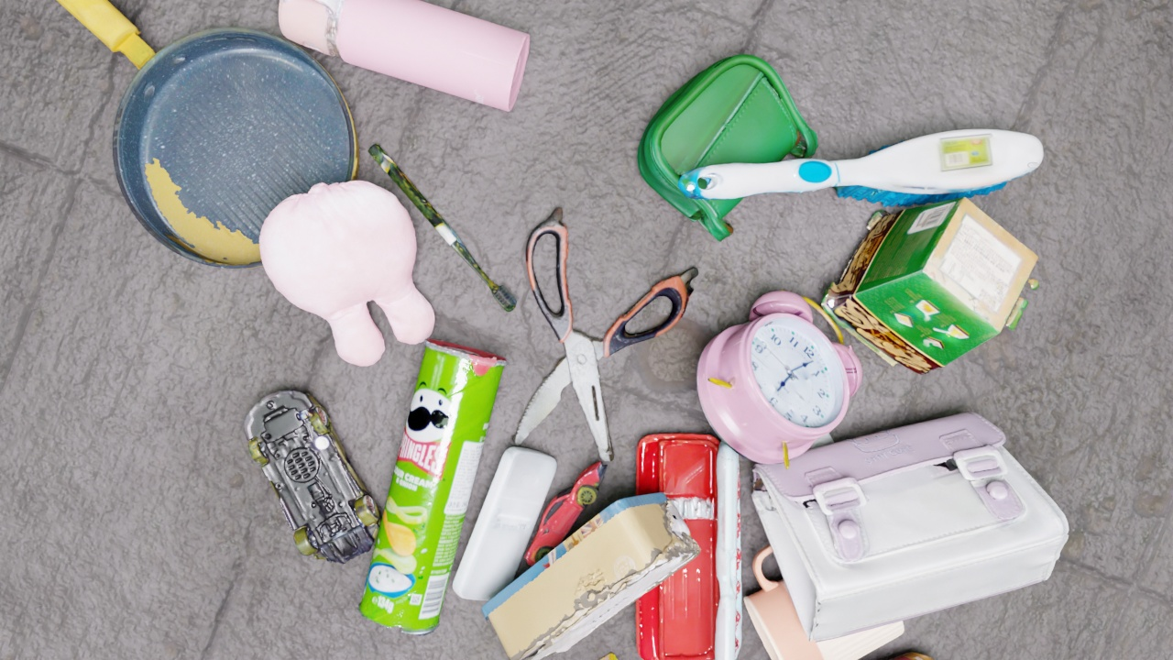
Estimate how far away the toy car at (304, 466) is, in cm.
71.6
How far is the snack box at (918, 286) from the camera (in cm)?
67.8
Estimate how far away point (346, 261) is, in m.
0.663
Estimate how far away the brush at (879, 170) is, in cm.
68.5
